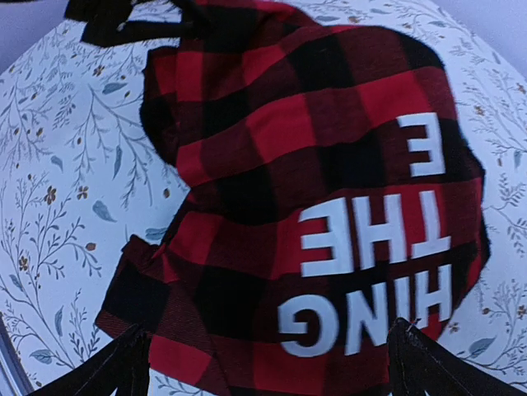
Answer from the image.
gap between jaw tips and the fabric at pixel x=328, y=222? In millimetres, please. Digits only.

63

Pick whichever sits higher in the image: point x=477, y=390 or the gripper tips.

the gripper tips

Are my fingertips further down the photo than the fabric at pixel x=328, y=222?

yes

